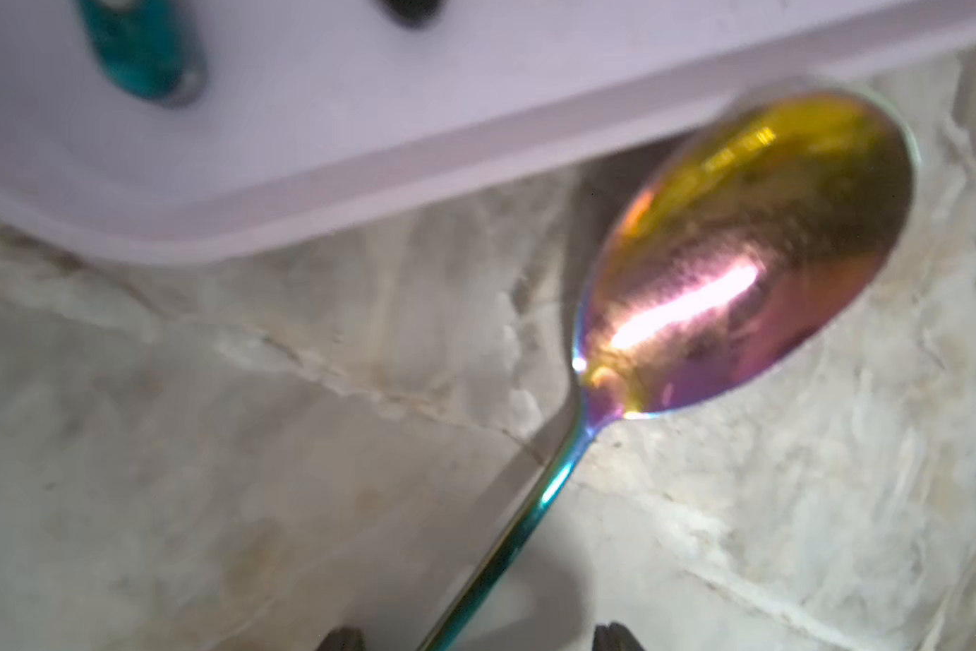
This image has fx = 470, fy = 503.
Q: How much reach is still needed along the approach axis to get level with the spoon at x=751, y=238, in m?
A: 0.008 m
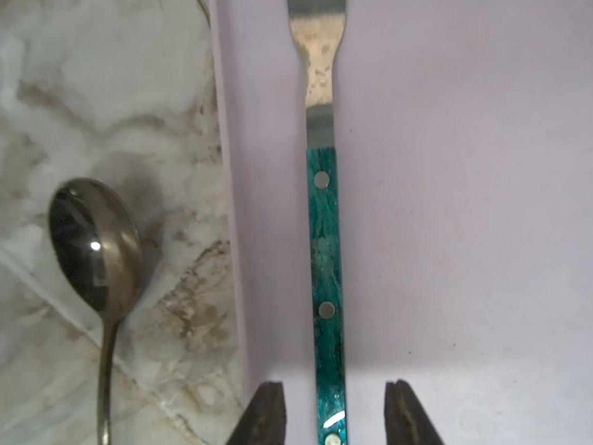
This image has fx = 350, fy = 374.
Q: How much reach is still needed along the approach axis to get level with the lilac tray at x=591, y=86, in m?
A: 0.076 m
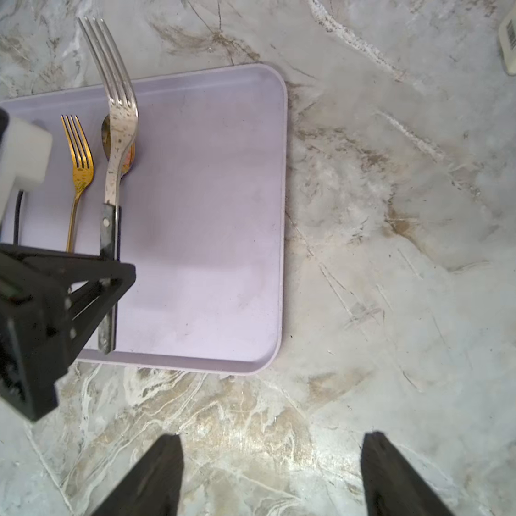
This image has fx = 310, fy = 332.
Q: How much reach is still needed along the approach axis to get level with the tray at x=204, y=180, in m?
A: 0.248 m
